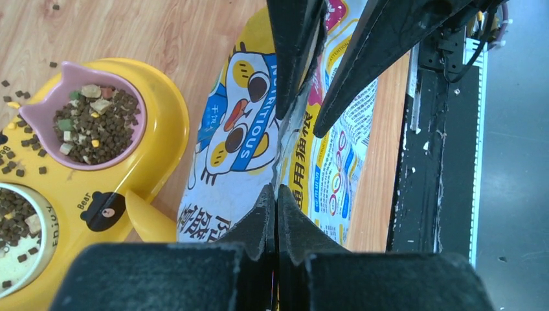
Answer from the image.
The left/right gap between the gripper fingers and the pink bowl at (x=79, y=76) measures 0.253 m to the left.
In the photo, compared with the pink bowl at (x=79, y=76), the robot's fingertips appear lower.
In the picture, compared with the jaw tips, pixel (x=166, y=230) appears lower.
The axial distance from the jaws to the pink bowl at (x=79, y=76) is 0.219 m.
